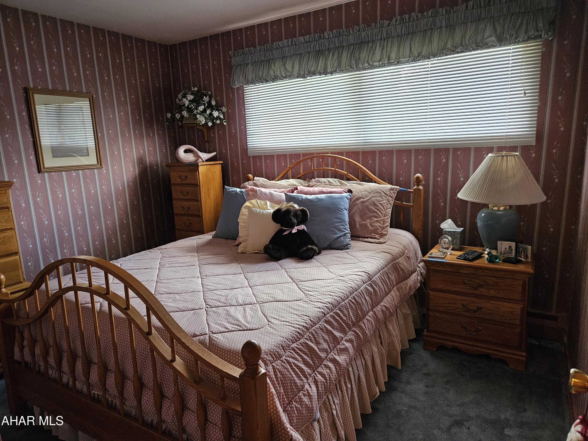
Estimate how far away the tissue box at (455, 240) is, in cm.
272.0
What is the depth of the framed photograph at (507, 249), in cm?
239.4
